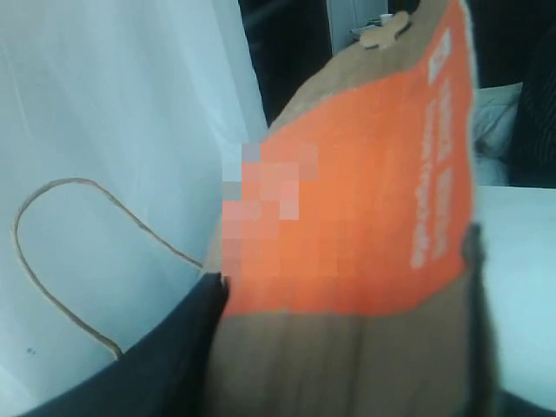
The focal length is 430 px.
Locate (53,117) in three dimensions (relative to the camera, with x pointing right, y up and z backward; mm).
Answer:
(-251, 80, -484)

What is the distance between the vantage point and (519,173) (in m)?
0.89

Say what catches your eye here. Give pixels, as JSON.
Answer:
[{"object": "brown paper pouch", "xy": [365, 218]}]

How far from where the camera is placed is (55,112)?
48.6 cm

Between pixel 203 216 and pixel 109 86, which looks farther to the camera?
pixel 203 216

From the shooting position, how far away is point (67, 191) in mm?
511

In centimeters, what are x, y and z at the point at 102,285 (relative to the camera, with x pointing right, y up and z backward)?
(-23.1, -12.8, -57.2)

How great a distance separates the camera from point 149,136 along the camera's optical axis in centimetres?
61.5

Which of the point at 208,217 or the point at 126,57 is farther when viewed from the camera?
the point at 208,217

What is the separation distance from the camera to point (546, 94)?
2.529ft

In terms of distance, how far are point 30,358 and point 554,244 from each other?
67.8cm

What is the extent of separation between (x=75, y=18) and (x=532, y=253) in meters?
0.65

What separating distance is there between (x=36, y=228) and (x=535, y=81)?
0.85 meters

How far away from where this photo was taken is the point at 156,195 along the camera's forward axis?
2.098ft

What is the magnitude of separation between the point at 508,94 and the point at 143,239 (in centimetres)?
82.5

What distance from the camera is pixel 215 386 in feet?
0.22

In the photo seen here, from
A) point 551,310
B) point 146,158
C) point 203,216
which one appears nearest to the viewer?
point 551,310

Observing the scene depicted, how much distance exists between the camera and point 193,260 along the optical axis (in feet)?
2.38
